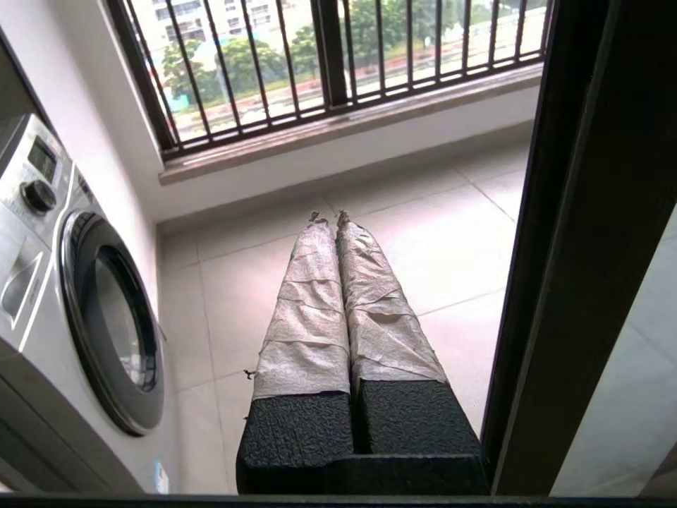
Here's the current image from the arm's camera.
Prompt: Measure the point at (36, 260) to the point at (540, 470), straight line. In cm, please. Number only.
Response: 72.6

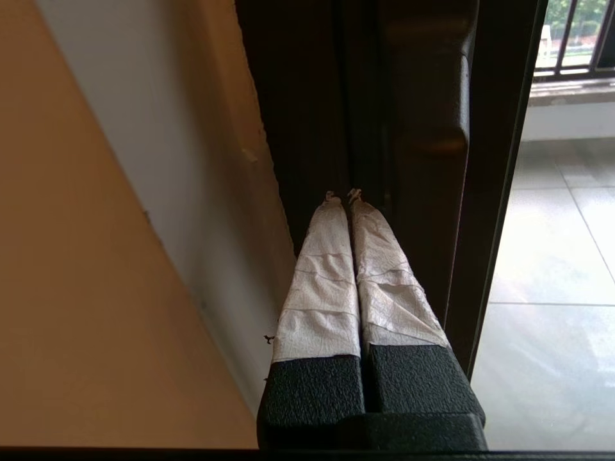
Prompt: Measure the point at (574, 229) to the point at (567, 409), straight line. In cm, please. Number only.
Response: 68.5

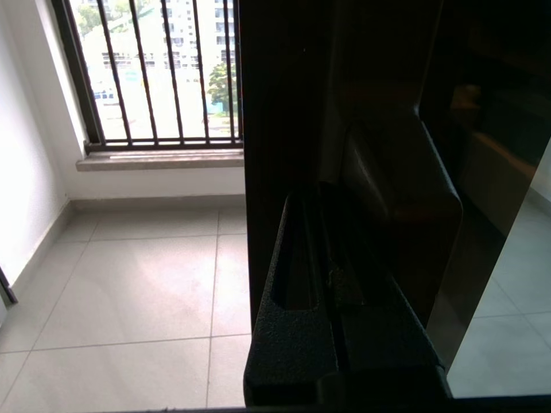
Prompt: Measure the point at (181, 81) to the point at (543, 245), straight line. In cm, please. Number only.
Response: 197.3

